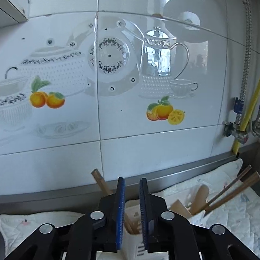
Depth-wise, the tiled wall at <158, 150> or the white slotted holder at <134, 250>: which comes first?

The white slotted holder

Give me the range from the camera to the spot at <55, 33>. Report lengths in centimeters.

Roughly 22.8 cm

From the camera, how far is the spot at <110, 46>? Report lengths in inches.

Roughly 10.6 in

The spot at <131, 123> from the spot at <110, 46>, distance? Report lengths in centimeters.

Roughly 15.9 cm

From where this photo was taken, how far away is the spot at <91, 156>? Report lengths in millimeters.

Roughly 340 mm

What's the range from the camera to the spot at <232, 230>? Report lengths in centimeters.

Roughly 32.6 cm

